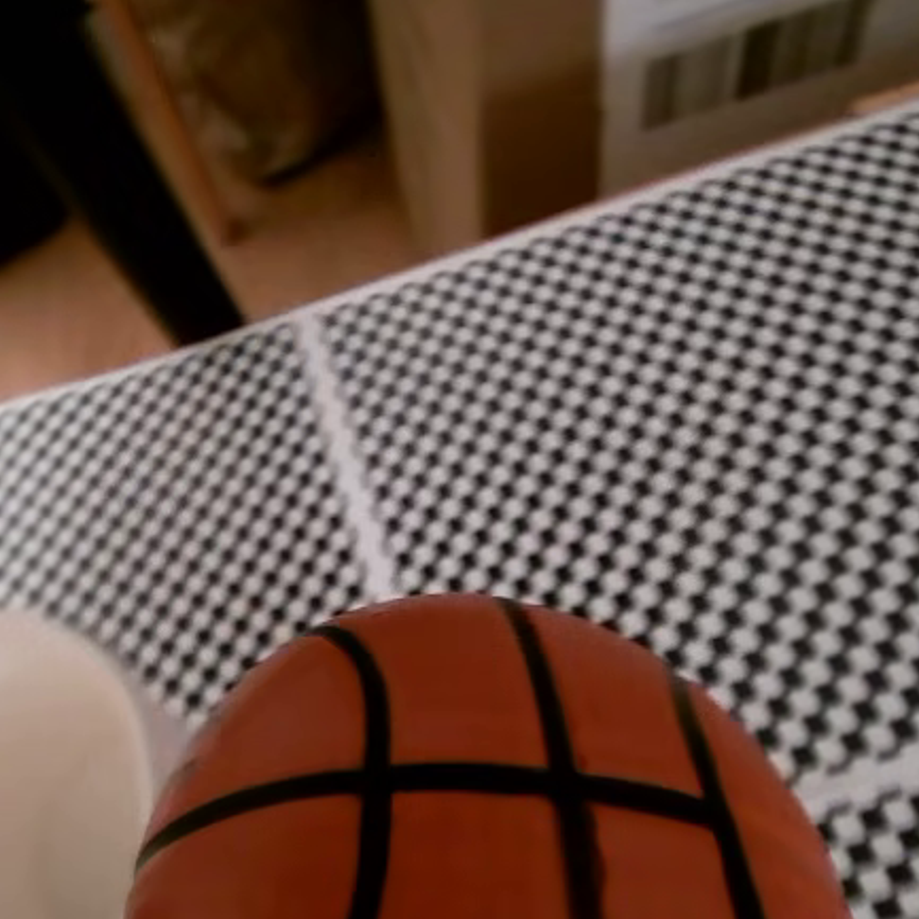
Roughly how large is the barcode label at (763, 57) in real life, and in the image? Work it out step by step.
Actual span ~ 12.8 cm
Endpoints: (646, 97), (865, 24)
Span in pixels = sqrt((865 - 646)**2 + (97 - 24)**2) = 231 px
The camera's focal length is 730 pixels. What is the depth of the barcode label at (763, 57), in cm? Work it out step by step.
Distance from the camera = focal length * actual span / span in pixels = 730 * 12.8 / 231 = 40.5 cm
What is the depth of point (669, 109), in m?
0.437
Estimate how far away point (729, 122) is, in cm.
45.6
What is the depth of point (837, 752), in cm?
20.5
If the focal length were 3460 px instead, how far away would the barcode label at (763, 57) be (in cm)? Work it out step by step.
Distance from the camera = focal length * actual span / span in pixels = 3460 * 12.8 / 231 = 191.7 cm
